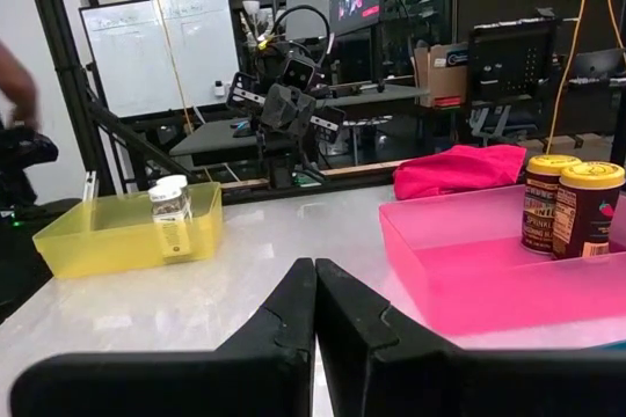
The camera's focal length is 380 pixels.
the yellow-lidded jar at (546, 166) left/right of gripper:
right
forward reach from the fingertips to the yellow-lidded jar at (546, 166):
30.2cm
